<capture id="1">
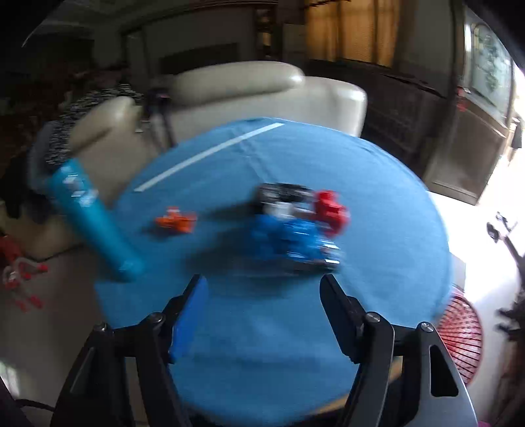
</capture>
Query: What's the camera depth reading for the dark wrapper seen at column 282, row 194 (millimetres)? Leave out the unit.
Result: 360
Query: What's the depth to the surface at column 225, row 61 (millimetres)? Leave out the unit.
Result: 3161
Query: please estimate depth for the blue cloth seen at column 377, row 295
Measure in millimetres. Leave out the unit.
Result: 261
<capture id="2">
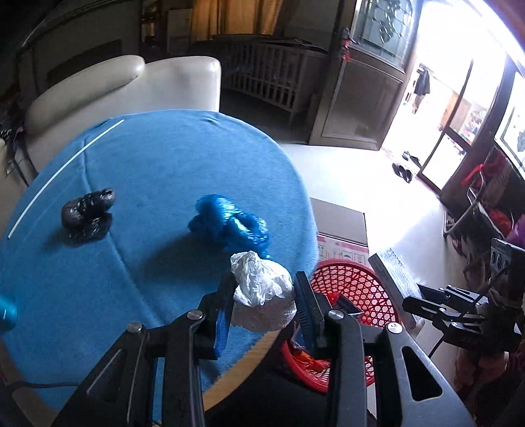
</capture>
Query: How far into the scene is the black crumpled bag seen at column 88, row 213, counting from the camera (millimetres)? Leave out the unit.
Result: 255
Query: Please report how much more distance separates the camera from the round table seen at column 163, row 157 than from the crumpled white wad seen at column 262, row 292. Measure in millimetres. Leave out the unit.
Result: 307
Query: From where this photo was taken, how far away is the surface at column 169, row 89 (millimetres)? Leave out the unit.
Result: 611
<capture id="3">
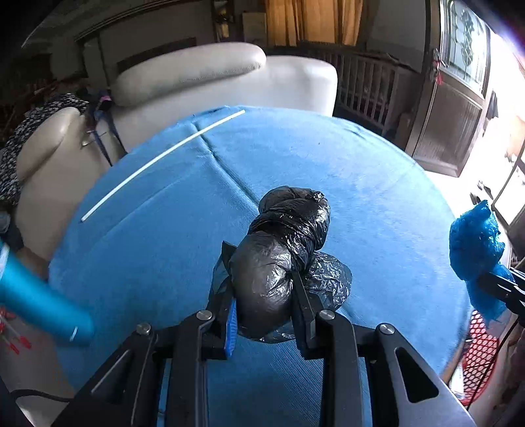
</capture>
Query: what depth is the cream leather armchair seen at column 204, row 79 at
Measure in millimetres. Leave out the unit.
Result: 486
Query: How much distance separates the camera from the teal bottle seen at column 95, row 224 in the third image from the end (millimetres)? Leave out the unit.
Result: 207
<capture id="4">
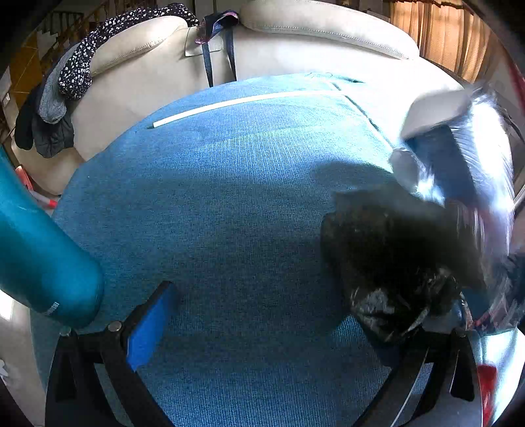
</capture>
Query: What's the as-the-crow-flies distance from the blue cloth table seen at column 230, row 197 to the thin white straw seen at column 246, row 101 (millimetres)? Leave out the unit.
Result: 220
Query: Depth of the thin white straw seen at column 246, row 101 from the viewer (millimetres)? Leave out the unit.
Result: 282
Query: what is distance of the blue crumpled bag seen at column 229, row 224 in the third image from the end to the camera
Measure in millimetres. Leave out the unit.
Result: 247
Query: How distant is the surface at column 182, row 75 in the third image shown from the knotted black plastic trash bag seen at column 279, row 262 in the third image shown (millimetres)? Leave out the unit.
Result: 624
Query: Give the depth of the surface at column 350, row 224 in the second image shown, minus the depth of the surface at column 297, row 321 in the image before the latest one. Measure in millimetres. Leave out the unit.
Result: 495
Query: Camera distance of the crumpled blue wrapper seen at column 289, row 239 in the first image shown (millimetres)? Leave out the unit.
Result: 272
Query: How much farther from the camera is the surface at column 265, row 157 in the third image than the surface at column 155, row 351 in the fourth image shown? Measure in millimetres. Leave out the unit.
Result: 308
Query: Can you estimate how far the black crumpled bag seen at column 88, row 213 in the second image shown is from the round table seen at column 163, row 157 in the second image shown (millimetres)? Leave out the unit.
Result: 214
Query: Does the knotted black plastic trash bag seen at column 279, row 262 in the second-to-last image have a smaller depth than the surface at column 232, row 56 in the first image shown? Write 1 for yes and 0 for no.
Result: 1
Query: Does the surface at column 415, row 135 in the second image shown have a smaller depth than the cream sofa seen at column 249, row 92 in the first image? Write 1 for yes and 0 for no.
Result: 0
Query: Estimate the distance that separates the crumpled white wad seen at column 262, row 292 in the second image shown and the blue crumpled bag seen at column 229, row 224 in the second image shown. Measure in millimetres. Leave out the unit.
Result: 162
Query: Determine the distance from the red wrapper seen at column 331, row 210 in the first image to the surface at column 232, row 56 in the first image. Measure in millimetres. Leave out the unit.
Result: 4593
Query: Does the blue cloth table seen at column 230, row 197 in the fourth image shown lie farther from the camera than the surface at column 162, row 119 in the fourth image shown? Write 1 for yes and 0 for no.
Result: 0
